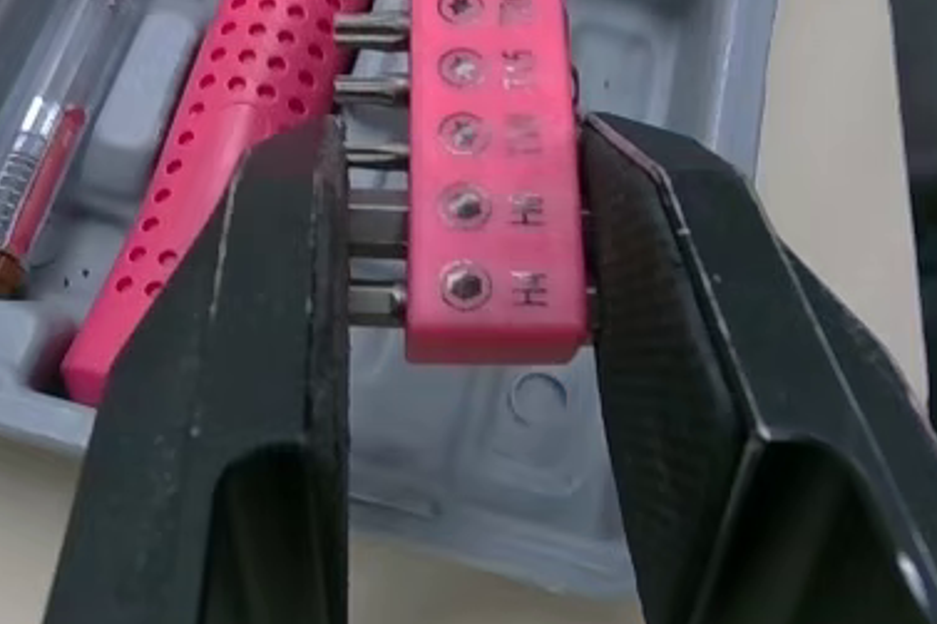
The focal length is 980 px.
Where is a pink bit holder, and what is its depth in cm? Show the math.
Position in the image: (483, 152)
Endpoints: (408, 141), (575, 141)
Apparent span = 575 - 408 = 167 px
True span ≈ 1.6 cm
Depth = focal length × true span / apparent span = 980 × 1.6 / 167 = 9.4 cm
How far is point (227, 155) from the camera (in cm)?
13.1
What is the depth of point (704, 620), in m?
0.067
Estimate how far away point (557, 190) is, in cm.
9.2
